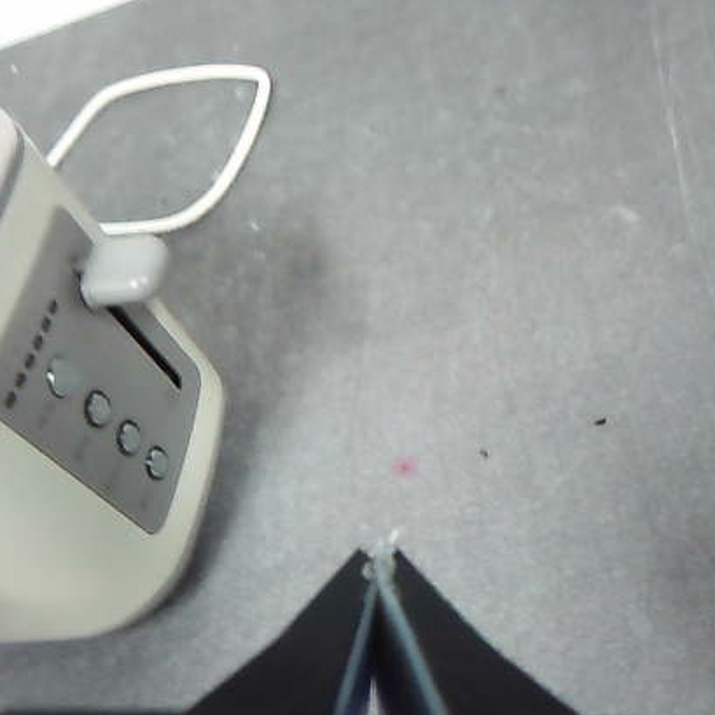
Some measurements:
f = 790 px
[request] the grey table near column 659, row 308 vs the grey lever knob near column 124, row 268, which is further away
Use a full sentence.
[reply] Of the grey table near column 659, row 308 and the grey lever knob near column 124, row 268, the one with the larger depth is the grey table.
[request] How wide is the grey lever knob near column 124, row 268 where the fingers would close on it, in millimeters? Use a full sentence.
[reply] From the image, the width of the grey lever knob near column 124, row 268 is estimated at 31 mm.
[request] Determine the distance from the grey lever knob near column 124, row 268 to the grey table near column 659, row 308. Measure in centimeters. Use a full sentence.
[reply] The direct distance between the grey lever knob near column 124, row 268 and the grey table near column 659, row 308 works out to 23.4 cm.
